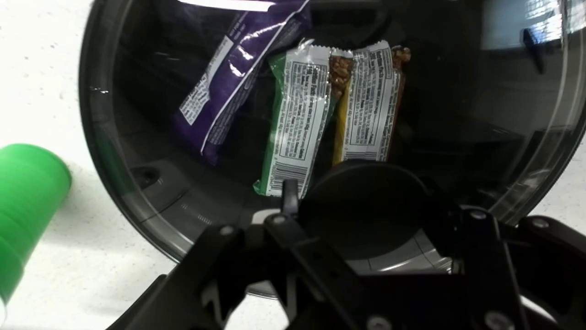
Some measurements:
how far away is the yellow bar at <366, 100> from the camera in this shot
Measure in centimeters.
The z-distance from the camera to the yellow bar at <366, 100> is 22.9 cm.
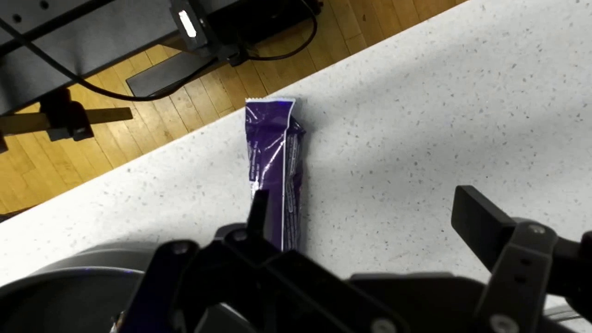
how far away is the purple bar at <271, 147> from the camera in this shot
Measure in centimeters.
The z-distance from the camera to the purple bar at <271, 147> is 22.7 cm.
